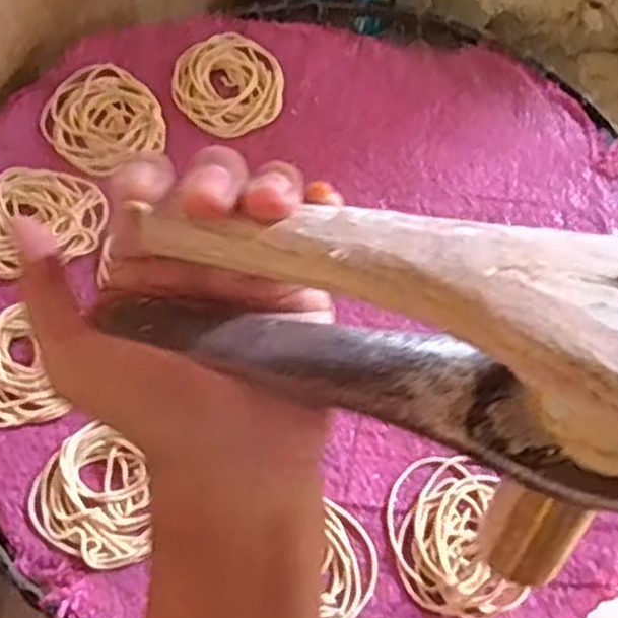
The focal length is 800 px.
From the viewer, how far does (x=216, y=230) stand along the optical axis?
23.3 cm

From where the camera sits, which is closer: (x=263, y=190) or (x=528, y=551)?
(x=263, y=190)

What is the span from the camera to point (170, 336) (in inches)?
10.51

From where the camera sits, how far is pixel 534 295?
0.707ft

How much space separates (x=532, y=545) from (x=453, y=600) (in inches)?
2.97

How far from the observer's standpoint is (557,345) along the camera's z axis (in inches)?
8.30

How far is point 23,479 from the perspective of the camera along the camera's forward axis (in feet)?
1.28

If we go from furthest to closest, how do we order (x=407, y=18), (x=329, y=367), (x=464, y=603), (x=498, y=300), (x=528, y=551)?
(x=407, y=18)
(x=464, y=603)
(x=528, y=551)
(x=329, y=367)
(x=498, y=300)

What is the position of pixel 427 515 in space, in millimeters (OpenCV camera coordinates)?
(57, 100, 388)

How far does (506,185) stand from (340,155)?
0.322 feet

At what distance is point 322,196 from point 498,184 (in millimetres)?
251

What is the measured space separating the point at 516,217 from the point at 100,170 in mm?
239

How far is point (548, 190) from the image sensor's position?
1.527 ft

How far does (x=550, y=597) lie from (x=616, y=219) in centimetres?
21.3

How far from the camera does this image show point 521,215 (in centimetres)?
45.6

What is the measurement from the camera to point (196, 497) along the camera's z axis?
0.25 meters

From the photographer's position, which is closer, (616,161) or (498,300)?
(498,300)

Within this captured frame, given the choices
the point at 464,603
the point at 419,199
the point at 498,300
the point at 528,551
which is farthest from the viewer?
the point at 419,199

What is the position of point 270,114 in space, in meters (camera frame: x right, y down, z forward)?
(-0.023, -0.118, 0.485)

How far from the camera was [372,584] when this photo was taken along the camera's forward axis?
37.8 centimetres

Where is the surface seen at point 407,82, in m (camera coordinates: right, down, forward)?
(0.061, -0.140, 0.497)

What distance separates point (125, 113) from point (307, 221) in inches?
11.22

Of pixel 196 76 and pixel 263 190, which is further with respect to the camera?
pixel 196 76
